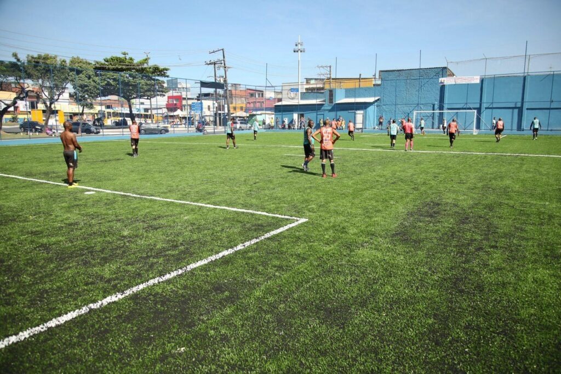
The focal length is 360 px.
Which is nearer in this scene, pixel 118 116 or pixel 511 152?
pixel 511 152

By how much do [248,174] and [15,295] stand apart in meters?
8.89

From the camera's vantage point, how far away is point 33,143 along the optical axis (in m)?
28.0

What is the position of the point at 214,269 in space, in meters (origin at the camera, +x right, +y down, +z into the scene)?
(-0.84, 1.04, 4.57)

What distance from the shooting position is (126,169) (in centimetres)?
1377

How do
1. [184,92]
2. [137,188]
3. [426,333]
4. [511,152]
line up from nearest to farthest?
[426,333] < [137,188] < [511,152] < [184,92]

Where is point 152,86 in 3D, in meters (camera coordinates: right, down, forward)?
(-13.32, -10.37, 37.44)

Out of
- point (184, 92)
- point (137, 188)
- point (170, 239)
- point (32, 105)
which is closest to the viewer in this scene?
point (170, 239)

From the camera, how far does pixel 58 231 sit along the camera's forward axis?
243 inches

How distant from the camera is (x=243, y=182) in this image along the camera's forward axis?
10883 mm

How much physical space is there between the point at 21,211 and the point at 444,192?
965 cm

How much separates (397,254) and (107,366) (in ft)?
12.2

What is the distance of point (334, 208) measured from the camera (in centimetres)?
762

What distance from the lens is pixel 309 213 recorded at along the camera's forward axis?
723 centimetres

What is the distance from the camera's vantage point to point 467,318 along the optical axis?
3406 mm

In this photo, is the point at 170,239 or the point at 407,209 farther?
the point at 407,209

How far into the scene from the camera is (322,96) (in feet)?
199

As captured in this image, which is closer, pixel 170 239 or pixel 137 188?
pixel 170 239

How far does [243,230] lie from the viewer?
243 inches

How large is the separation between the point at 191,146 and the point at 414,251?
2244 cm

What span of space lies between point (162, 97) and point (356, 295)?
41.3 metres

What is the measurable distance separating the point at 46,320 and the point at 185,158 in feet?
48.3

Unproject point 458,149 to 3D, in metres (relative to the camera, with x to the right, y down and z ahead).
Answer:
(10.14, -2.11, 20.59)
